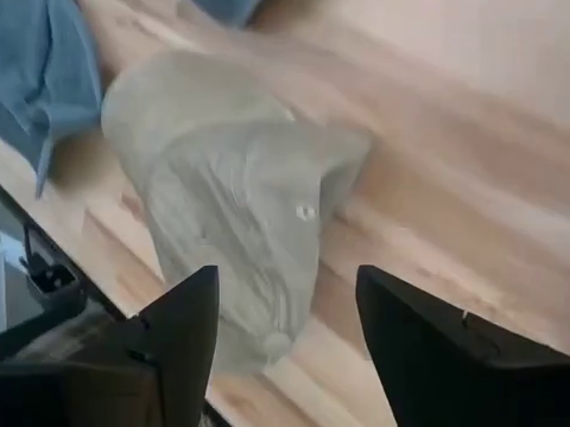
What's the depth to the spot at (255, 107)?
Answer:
25.6 cm.
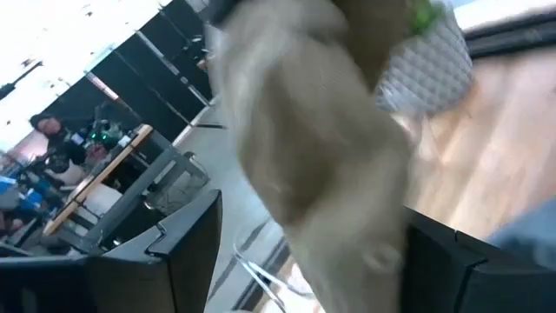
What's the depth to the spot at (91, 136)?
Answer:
294.8 cm.
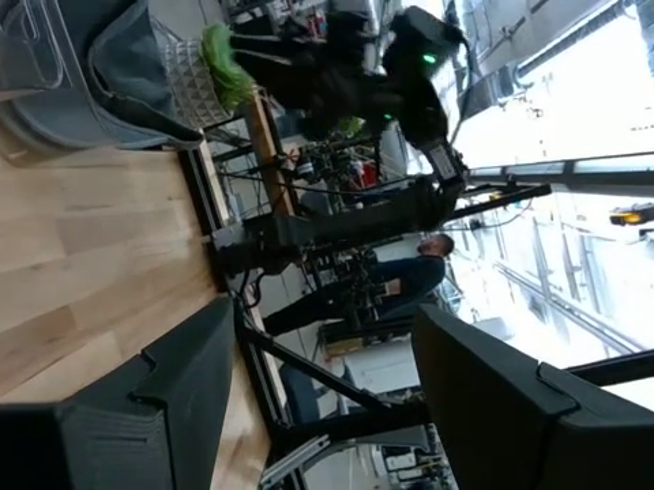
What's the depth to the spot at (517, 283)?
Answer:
533.4 cm.
